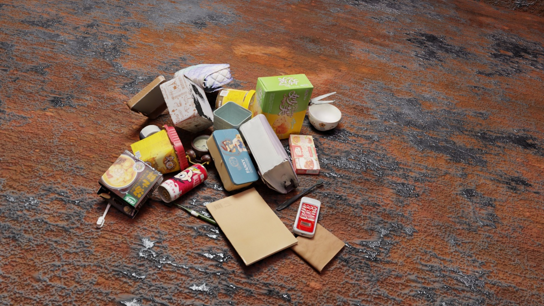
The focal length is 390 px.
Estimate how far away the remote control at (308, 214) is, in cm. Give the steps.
Opposite edges: (312, 198), (302, 235)
Real span across the line of sight ≈ 10.2 cm
Apparent span = sqrt((312 - 302)^2 + (235 - 198)^2) = 38 px
Distance from the camera = focal length * real span / apparent span = 390 * 10.2 / 38 = 104.7 cm
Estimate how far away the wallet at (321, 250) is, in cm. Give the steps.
Opposite edges: (297, 236), (329, 262)
Real span across the line of sight ≈ 10.2 cm
Apparent span = sqrt((329 - 297)^2 + (262 - 236)^2) = 41 px
Distance from the camera = focal length * real span / apparent span = 390 * 10.2 / 41 = 97.0 cm
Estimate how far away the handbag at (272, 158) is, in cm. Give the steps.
Opposite edges: (250, 119), (287, 192)
Real span across the line of sight ≈ 23.2 cm
Apparent span = sqrt((287 - 250)^2 + (192 - 119)^2) = 82 px
Distance from the camera = focal length * real span / apparent span = 390 * 23.2 / 82 = 110.3 cm
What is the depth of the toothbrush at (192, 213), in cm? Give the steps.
Opposite edges: (172, 203), (217, 224)
Real span across the line of sight ≈ 12.7 cm
Apparent span = sqrt((217 - 172)^2 + (224 - 203)^2) = 50 px
Distance from the camera = focal length * real span / apparent span = 390 * 12.7 / 50 = 99.1 cm
